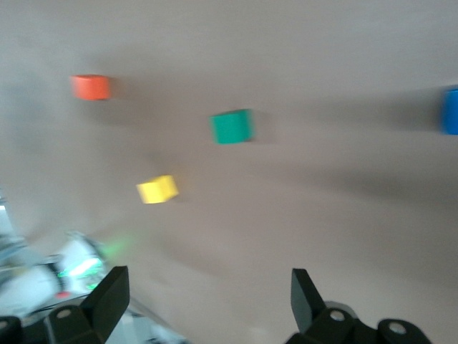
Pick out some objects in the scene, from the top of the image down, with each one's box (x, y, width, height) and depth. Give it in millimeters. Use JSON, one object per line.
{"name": "green cube", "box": [210, 109, 44, 36], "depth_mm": 456}
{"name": "yellow cube", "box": [137, 175, 42, 29], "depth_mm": 621}

